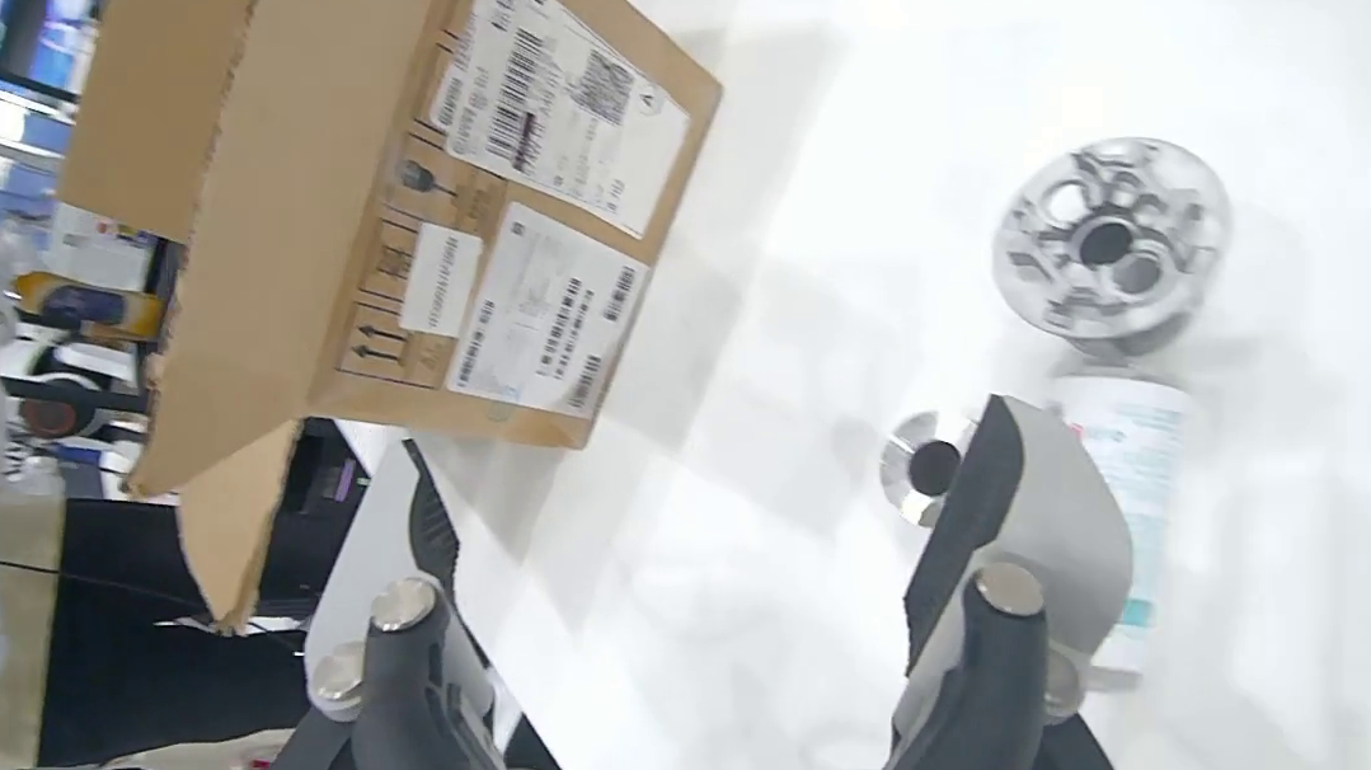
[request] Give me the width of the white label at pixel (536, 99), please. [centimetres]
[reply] Approximately 7.6 cm
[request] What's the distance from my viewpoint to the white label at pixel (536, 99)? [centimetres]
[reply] Approximately 27.0 cm
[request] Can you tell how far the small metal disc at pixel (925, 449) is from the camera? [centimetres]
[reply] Approximately 19.9 cm
